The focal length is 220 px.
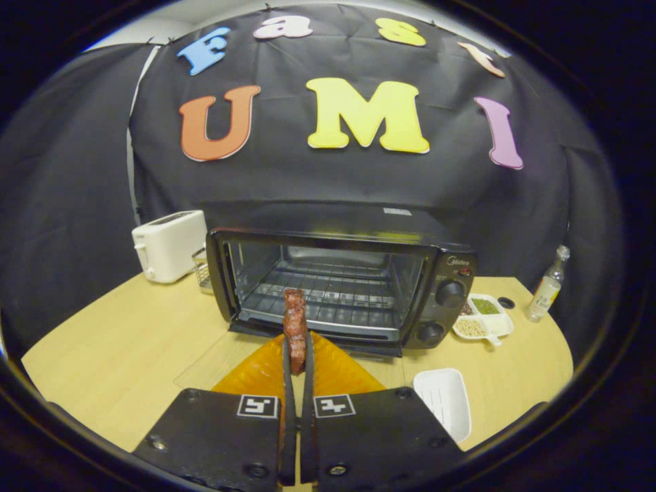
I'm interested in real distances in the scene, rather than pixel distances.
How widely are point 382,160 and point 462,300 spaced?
1.558 ft

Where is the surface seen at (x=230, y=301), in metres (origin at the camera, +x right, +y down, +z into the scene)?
(-0.144, 0.097, 0.297)

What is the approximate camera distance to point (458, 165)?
52.3 centimetres

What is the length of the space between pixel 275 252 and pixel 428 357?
0.37 meters

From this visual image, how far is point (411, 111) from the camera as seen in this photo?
0.49 metres

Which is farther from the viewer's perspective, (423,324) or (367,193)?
(367,193)

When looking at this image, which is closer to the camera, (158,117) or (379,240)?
(379,240)

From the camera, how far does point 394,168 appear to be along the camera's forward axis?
0.56 m

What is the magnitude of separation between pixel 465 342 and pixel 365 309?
0.691ft

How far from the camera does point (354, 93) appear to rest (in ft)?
1.61

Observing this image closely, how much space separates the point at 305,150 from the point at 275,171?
0.359ft

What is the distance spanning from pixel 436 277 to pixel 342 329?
16.1 centimetres

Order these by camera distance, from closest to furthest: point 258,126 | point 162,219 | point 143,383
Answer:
1. point 143,383
2. point 162,219
3. point 258,126

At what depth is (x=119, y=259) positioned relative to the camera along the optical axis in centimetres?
60.0

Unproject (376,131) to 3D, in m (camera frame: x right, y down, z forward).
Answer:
(0.149, -0.366, 0.527)

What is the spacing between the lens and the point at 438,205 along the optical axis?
575 millimetres

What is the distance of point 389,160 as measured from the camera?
21.71 inches

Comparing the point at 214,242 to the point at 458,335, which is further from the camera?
the point at 458,335

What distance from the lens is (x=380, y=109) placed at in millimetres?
503

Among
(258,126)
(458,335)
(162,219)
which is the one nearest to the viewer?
(458,335)

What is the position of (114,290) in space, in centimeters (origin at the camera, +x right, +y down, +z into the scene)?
(-54.9, 13.4, 35.1)

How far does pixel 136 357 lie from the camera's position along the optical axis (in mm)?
202

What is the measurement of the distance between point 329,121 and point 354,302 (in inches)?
21.23
